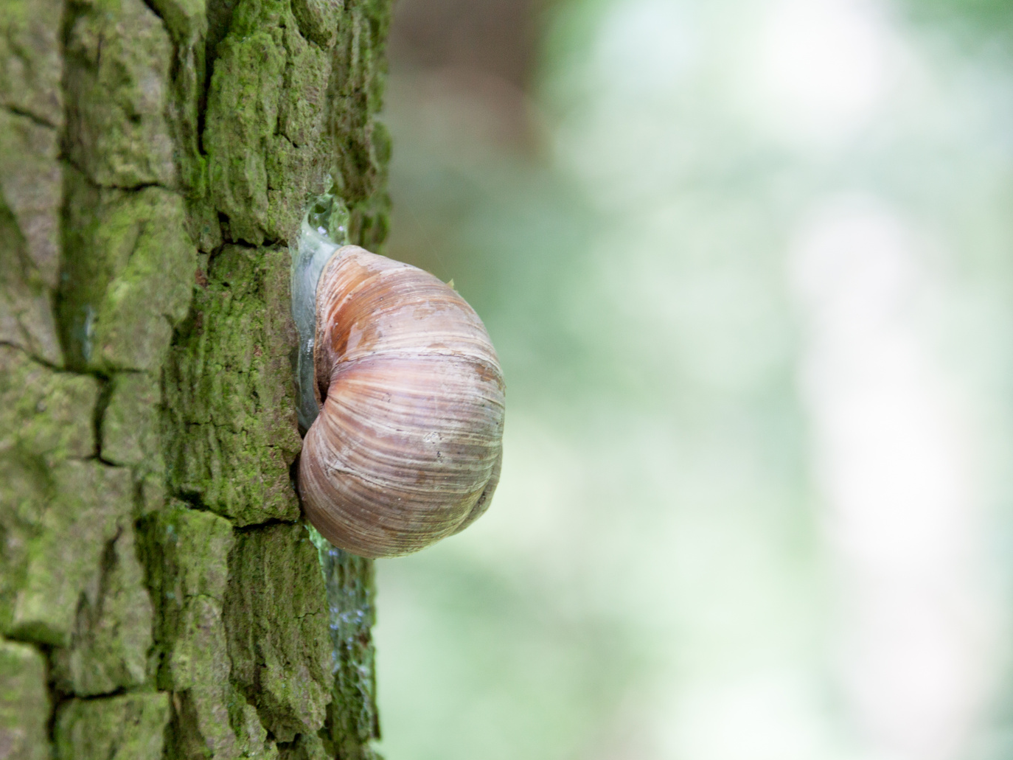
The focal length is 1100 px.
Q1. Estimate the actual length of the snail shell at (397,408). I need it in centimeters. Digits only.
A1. 3.9

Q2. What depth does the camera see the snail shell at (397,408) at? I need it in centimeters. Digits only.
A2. 14.3

